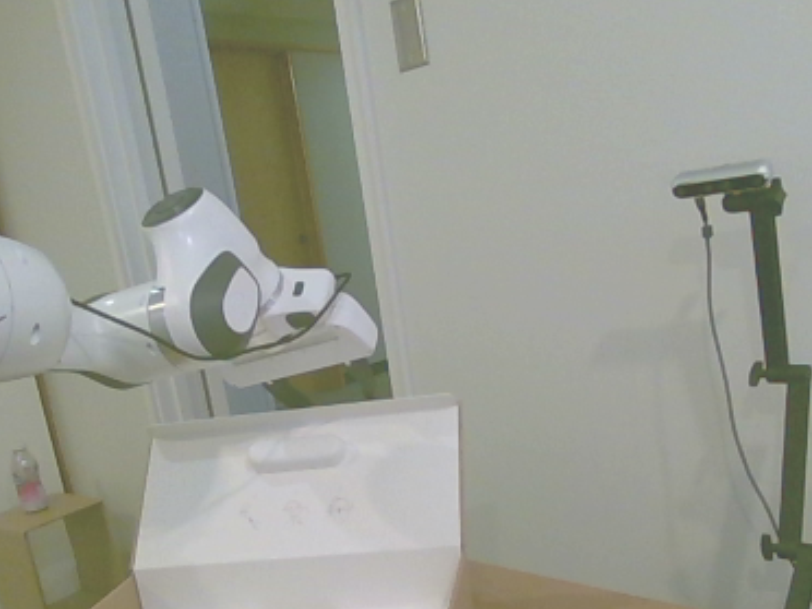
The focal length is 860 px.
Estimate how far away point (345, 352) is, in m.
0.970
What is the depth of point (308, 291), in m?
0.916
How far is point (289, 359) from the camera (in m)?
0.986
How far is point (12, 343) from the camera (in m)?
0.589
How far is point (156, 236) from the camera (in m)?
0.817
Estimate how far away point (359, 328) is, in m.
0.936
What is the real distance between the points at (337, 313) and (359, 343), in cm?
4.8
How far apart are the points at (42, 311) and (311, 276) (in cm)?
36.3
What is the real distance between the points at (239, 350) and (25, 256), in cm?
24.5
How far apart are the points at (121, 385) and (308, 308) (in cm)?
20.2
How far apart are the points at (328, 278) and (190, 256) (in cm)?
16.3
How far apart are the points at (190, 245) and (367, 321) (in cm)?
21.6
